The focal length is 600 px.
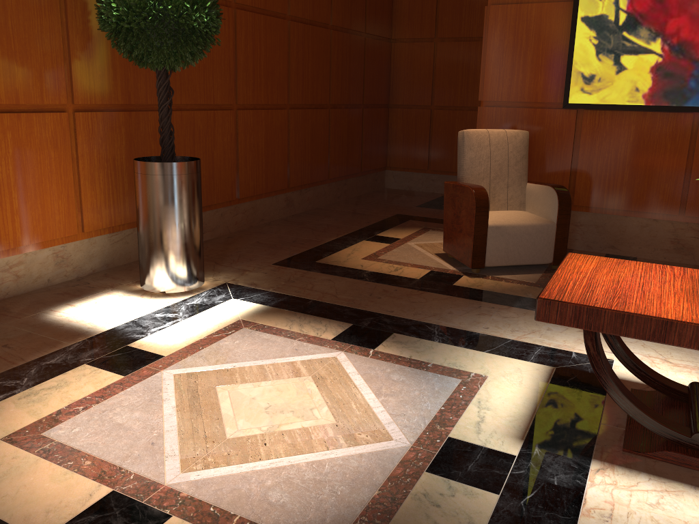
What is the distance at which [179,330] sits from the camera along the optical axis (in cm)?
307

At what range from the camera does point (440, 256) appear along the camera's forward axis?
4.65m

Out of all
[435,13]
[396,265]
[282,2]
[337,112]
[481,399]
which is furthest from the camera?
[435,13]

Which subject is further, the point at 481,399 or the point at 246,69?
the point at 246,69

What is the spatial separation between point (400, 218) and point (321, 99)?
4.87 feet

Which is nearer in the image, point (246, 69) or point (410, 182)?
point (246, 69)

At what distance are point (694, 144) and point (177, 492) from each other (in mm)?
4249

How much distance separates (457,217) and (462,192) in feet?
0.65

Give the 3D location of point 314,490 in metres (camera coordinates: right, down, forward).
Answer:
(-0.11, 0.78, 1.86)

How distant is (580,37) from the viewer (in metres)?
4.56

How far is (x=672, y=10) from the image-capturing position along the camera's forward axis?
4253 millimetres

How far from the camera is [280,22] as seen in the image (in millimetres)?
5442

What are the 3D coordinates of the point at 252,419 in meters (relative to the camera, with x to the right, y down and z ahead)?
(-0.36, 0.68, 2.25)

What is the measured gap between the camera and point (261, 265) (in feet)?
14.0

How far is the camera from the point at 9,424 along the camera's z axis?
2.18 m

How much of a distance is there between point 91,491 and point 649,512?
1.67 m

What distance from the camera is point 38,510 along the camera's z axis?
5.70ft

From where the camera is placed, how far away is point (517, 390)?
253 centimetres

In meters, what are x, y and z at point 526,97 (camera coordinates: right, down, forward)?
(1.43, -1.13, 4.88)

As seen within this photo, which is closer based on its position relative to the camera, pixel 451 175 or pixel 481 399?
pixel 481 399

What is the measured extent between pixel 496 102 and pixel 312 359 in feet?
10.2

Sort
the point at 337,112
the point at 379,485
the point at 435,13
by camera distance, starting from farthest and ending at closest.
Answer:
the point at 435,13 → the point at 337,112 → the point at 379,485

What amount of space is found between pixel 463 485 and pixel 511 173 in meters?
3.04
